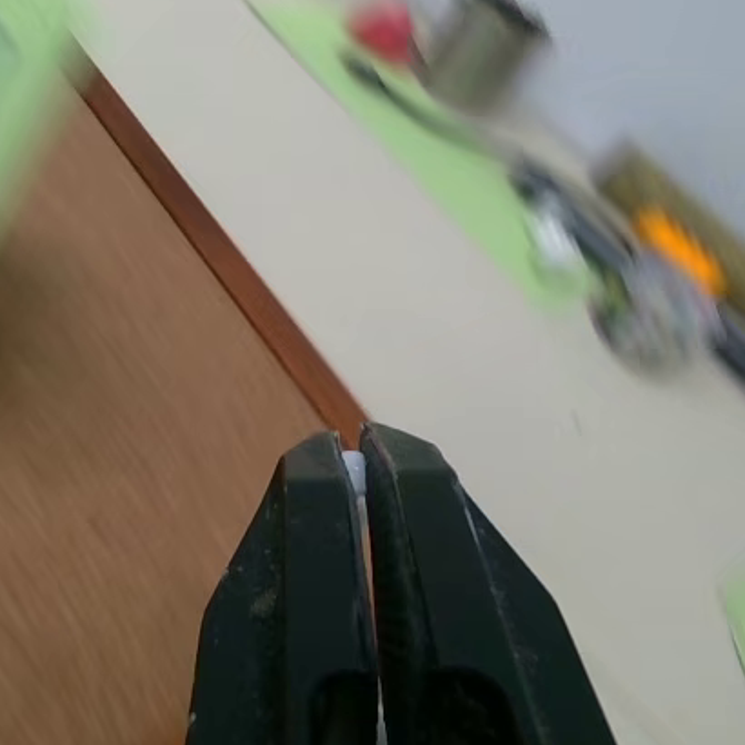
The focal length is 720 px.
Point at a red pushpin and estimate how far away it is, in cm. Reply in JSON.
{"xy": [377, 24], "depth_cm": 52.3}
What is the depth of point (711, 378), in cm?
45.7
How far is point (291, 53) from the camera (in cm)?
47.4
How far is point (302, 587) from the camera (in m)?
0.065
